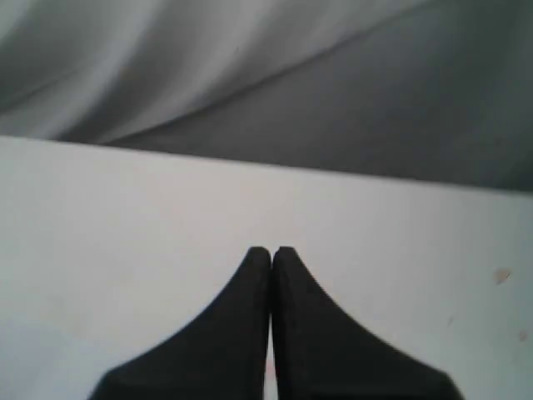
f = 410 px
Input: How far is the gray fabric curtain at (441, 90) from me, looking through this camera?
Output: 76 centimetres
